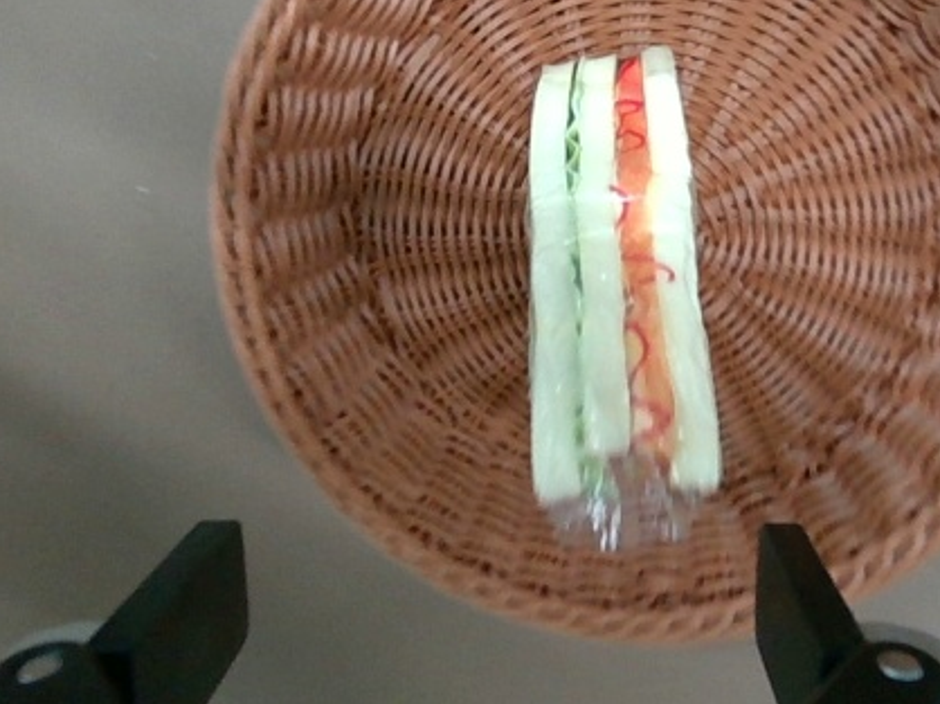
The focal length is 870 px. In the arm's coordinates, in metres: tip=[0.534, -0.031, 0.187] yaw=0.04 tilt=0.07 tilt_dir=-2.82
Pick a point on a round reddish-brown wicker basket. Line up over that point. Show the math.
Round reddish-brown wicker basket: at (898, 122)
Spot straight below the gripper: (548, 385)
Offset right in the image: about 0.120 m
Offset up in the image: about 0.070 m
Image right, in the arm's axes = (cos(yaw), sin(yaw)) = (cos(0.04), sin(0.04)) = (0.999, 0.040)
Image up, in the arm's axes = (-sin(yaw), cos(yaw)) = (-0.040, 0.999)
Move = offset right * image right + offset up * image up = 0.120 * (0.999, 0.040) + 0.070 * (-0.040, 0.999) = (0.117, 0.075) m
Goal = tip + move = (0.534, -0.031) + (0.117, 0.075) = (0.651, 0.044) m
Distance to move = sqrt(0.117^2 + 0.075^2) = 0.139 m
Already lined up (within 0.02 m)? 0.139 >= 0.02, so no
